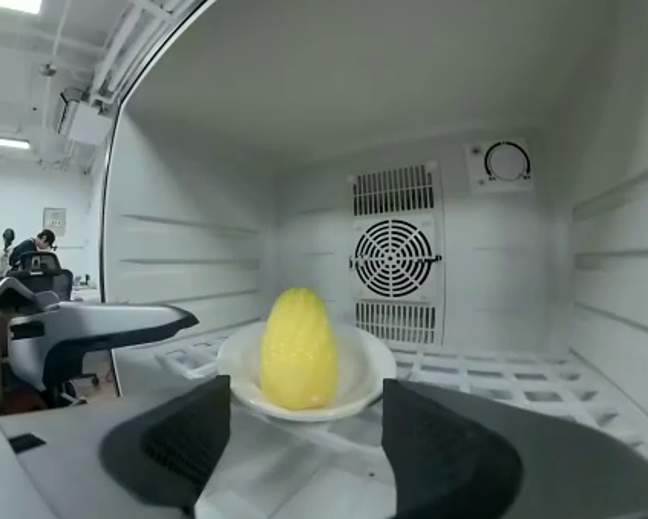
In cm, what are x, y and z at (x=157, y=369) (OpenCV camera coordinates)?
(-15.5, 10.4, 17.3)

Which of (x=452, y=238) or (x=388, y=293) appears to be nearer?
(x=452, y=238)

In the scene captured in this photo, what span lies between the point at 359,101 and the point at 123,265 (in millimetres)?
245

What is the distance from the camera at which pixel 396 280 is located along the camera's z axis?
235 mm

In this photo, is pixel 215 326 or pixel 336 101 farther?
pixel 215 326

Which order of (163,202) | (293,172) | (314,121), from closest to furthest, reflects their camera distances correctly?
1. (163,202)
2. (314,121)
3. (293,172)

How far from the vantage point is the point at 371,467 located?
0.215 meters

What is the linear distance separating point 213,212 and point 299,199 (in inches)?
4.26

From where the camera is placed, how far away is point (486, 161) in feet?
0.633

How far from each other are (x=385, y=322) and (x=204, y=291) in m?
0.197

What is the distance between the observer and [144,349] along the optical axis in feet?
0.541

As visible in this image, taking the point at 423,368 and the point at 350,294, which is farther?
the point at 350,294

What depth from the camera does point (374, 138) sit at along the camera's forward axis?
0.767 ft

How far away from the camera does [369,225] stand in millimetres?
249

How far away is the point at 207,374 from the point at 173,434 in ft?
0.340

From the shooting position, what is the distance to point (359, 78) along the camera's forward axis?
0.492 feet

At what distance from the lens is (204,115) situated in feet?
0.581

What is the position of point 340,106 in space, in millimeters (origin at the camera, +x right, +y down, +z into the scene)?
(17, -135, 185)

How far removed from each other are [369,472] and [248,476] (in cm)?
13.7

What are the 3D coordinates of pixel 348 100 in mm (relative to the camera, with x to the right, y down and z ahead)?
(23, -136, 176)

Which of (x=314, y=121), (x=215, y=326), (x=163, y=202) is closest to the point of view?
(x=163, y=202)

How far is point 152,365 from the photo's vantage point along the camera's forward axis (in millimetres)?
169

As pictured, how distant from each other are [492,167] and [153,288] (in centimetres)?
33.6
